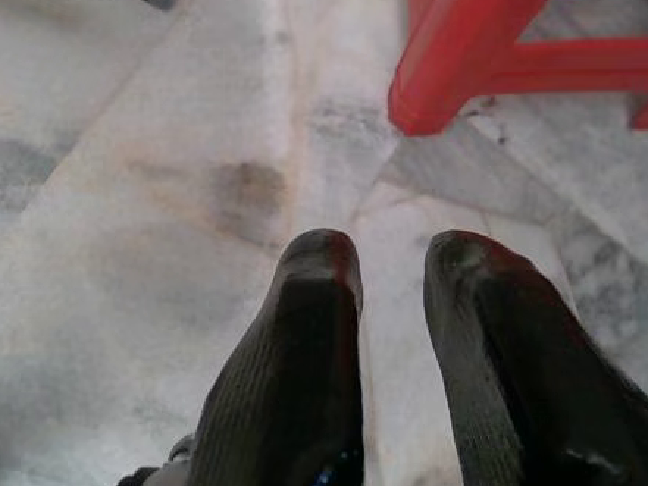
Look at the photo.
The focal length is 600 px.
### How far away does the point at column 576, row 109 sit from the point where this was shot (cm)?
74 centimetres

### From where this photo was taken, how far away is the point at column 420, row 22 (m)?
0.58 metres

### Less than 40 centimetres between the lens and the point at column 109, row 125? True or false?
false

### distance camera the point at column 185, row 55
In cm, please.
72 centimetres

